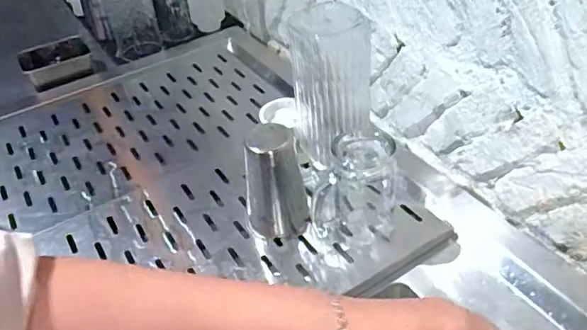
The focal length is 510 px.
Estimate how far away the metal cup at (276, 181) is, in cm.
65.0
